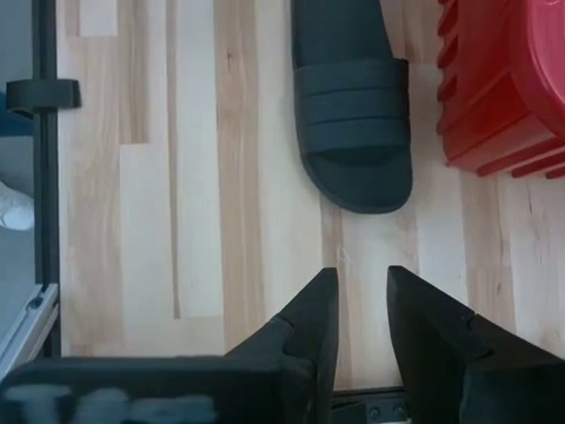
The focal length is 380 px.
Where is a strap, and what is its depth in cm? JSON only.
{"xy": [37, 95], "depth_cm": 33.2}
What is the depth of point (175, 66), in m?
0.349
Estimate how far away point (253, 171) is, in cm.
34.8
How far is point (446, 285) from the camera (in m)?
0.349
